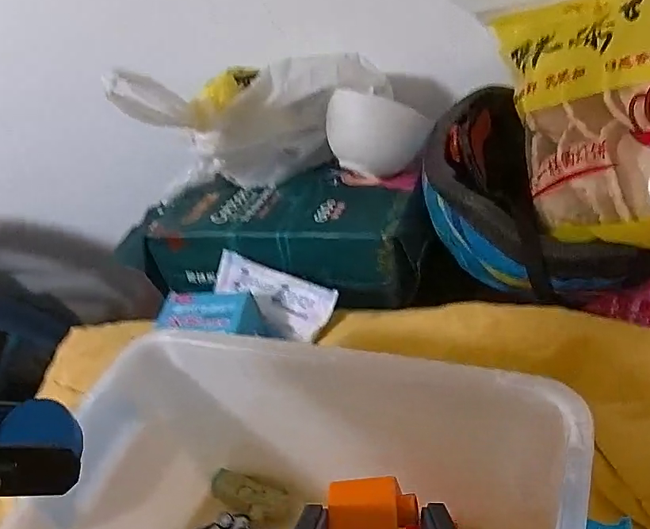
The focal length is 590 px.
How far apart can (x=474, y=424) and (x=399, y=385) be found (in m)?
0.05

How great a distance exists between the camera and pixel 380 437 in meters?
0.33

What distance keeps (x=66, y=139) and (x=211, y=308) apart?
1.580 feet

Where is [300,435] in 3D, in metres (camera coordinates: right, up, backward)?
(-0.016, -0.107, -0.361)

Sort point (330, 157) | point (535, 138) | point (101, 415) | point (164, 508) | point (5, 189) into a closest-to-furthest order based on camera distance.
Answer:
point (101, 415) < point (164, 508) < point (535, 138) < point (330, 157) < point (5, 189)

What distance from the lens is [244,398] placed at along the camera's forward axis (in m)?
0.36

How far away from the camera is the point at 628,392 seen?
338 millimetres

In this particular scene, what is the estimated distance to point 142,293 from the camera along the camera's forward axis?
98.8cm

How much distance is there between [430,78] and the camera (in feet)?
1.91

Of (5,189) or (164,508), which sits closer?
(164,508)

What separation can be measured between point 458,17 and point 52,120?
577mm

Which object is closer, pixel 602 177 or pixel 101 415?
pixel 101 415

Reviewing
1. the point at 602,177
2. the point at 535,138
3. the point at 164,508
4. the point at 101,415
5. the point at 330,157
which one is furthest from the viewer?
the point at 330,157

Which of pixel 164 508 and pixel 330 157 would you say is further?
pixel 330 157

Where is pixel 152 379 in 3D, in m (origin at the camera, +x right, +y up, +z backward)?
(-0.110, -0.069, -0.358)

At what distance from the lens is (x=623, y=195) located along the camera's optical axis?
1.300 ft

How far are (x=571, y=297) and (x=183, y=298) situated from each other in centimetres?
32.5

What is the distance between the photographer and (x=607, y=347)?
0.36m

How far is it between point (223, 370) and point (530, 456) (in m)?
0.19

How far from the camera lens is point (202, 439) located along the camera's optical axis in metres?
0.39

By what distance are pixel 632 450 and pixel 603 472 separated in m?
0.03

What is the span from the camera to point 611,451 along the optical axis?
325mm

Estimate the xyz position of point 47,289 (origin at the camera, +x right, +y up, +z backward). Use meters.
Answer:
(-0.545, -0.028, -1.074)
